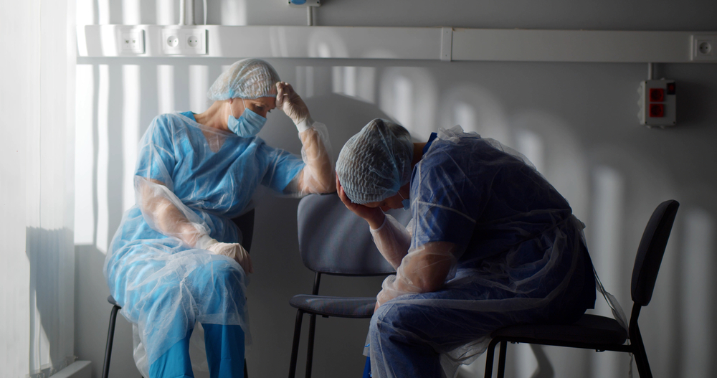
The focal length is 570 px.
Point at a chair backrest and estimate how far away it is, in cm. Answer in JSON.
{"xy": [338, 239], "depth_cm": 230.8}
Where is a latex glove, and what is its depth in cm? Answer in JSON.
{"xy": [226, 251], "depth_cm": 202.2}
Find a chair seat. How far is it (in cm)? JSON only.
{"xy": [568, 331], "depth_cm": 161.7}
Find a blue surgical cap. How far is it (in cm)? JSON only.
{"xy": [376, 162], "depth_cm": 172.4}
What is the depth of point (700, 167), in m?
2.494
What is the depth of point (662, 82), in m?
2.440
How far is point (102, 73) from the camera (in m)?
2.533
